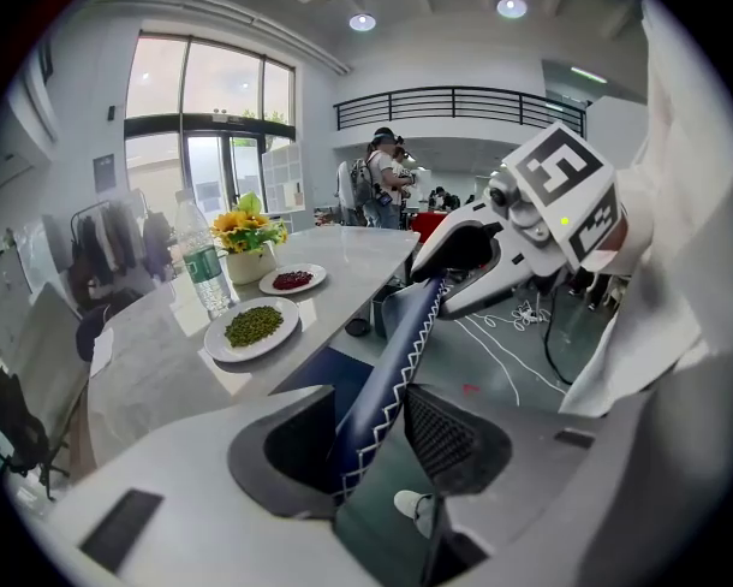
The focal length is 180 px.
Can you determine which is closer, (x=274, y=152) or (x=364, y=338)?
(x=364, y=338)

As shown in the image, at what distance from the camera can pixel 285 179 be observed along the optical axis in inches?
111.88

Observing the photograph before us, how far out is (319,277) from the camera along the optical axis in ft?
1.31

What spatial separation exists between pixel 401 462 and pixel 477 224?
939 millimetres

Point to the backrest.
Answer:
[400, 334]

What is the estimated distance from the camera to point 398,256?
0.54 m

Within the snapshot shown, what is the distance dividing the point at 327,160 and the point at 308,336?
218.79 inches

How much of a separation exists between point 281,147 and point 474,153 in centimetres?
484.0

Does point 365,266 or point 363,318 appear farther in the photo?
point 363,318

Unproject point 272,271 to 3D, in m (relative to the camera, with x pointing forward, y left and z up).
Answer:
(0.440, 0.245, 0.058)

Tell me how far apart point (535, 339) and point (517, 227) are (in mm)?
1700

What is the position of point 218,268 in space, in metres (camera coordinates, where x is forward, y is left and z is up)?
(0.284, 0.278, 0.047)

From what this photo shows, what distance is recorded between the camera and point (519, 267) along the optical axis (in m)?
0.12

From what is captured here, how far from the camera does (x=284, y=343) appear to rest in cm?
23.6

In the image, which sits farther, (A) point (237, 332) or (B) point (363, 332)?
(B) point (363, 332)

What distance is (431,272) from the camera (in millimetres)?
198

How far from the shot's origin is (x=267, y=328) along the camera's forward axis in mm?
245

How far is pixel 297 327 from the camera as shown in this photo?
0.870ft
